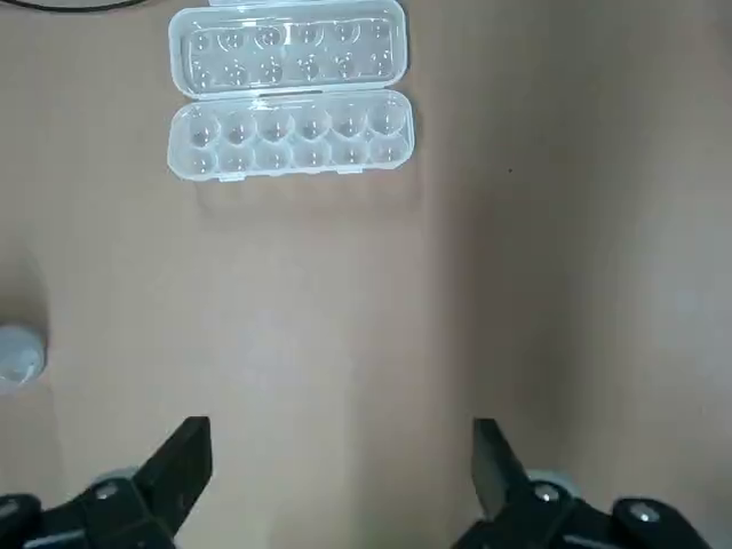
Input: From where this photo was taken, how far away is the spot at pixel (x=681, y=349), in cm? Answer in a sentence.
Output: The camera is separated from the spot at pixel (x=681, y=349) by 61.8 cm.
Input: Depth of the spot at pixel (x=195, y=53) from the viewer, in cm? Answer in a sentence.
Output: The camera sees the spot at pixel (x=195, y=53) at a depth of 57.7 cm.
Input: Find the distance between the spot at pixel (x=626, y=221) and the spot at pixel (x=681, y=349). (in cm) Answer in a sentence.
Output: As the crow flies, the spot at pixel (x=626, y=221) to the spot at pixel (x=681, y=349) is 19.9 cm.
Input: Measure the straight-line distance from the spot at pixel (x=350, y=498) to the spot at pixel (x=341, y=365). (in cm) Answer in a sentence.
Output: The segment joining the spot at pixel (x=350, y=498) and the spot at pixel (x=341, y=365) has a length of 20.2 cm.
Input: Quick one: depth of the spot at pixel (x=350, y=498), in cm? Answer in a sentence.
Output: The distance between the lens and the spot at pixel (x=350, y=498) is 65.2 cm.
